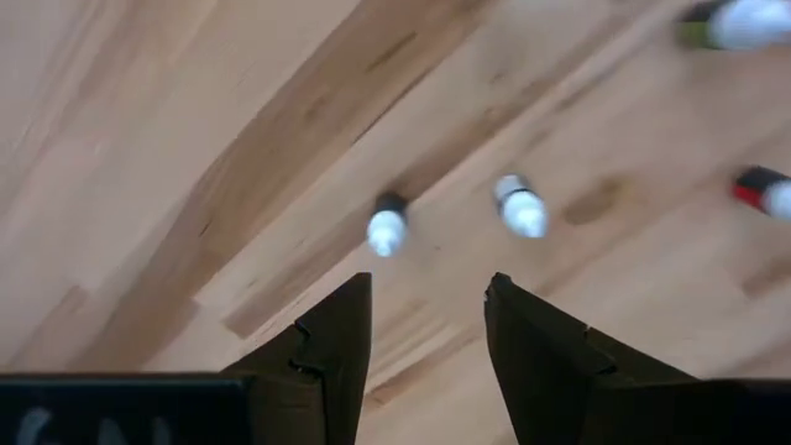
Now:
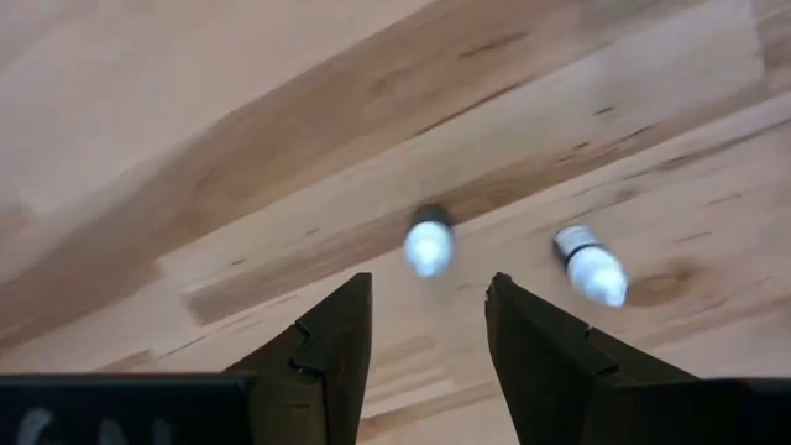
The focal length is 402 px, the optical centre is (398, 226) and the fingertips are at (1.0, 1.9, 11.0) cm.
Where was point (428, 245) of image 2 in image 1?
[382, 231]
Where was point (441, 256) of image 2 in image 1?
[394, 238]
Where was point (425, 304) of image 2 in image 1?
[409, 273]
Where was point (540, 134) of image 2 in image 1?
[452, 111]
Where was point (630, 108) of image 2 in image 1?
[517, 69]
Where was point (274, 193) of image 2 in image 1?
[261, 221]
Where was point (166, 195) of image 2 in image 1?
[180, 248]
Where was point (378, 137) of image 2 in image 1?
[325, 154]
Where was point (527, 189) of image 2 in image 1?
[457, 157]
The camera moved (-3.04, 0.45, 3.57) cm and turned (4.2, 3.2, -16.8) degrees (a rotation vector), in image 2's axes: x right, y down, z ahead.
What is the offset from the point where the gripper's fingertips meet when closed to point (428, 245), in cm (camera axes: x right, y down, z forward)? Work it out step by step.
Match in image 1: (382, 231)
Lens distortion: small
Without the rotation = (382, 231) rotated by (-4.2, -3.2, 16.8) degrees = (355, 252)
Disparity in x = 355 - 428 = -73 px
Pixels from centre = 355 - 398 = -43 px
Depth = (focal length × move right - pixels from centre × move ahead) / disparity = (402 × (-3.04) - (-43) × 3.57) / (-73) = (-1222.08 - (-153.51)) / (-73) = -1068.57 / (-73) = 14.6 cm
Right of the camera = (x - centre x) × depth / focal length = (428 - 398) × 14.6 / 402 = 1.1 cm
Down from the camera = (y - centre y) × depth / focal length = (245 - 226) × 14.6 / 402 = 0.7 cm
Offset = (right, down, depth) - fingertips = (1.1, 0.7, 14.6) - (1.0, 1.9, 11.0) = (0.1, -1.2, 3.6) cm
Between the fingers? no
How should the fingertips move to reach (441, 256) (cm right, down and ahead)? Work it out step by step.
Match in image 1: (394, 238)
Lens distortion: small
Without the rotation = (394, 238) rotated by (-4.2, -3.2, 16.8) degrees = (364, 262)
Disparity in x = 364 - 441 = -77 px
Pixels from centre = 364 - 398 = -34 px
Depth = (focal length × move right - pixels from centre × move ahead) / disparity = (402 × (-3.04) - (-34) × 3.57) / (-77) = (-1222.08 - (-121.38)) / (-77) = -1100.7 / (-77) = 14.3 cm
Right of the camera = (x - centre x) × depth / focal length = (441 - 398) × 14.3 / 402 = 1.5 cm
Down from the camera = (y - centre y) × depth / focal length = (256 - 226) × 14.3 / 402 = 1.1 cm
Offset = (right, down, depth) - fingertips = (1.5, 1.1, 14.3) - (1.0, 1.9, 11.0) = (0.5, -0.8, 3.3) cm
Between the fingers? no
